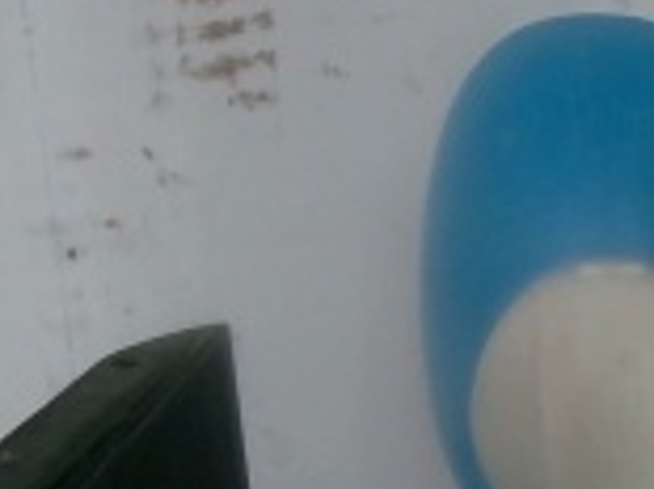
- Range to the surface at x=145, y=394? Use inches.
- The surface at x=145, y=394 sits about 3.4 in away.
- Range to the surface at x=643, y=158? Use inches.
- The surface at x=643, y=158 sits about 4.5 in away.
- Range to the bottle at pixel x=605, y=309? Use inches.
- The bottle at pixel x=605, y=309 sits about 3.8 in away.
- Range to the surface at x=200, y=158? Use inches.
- The surface at x=200, y=158 sits about 12.0 in away.
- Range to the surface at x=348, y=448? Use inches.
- The surface at x=348, y=448 sits about 12.0 in away.
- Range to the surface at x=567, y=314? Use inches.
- The surface at x=567, y=314 sits about 3.8 in away.
